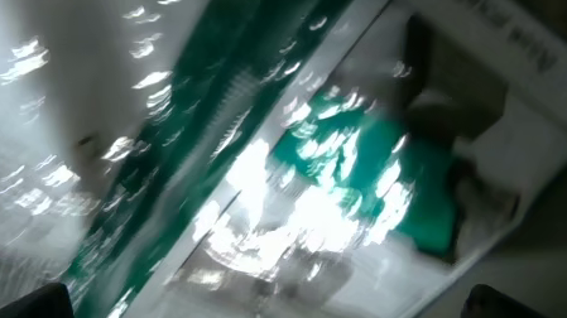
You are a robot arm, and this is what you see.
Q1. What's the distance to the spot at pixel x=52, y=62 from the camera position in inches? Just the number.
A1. 3.3

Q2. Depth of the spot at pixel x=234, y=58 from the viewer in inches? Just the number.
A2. 3.2

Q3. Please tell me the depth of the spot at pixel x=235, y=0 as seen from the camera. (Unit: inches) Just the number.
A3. 3.0

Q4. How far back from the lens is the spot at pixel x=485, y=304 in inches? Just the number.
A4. 3.5

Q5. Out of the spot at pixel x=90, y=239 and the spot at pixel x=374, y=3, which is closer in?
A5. spot at pixel x=374, y=3

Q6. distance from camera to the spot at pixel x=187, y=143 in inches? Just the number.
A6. 3.5

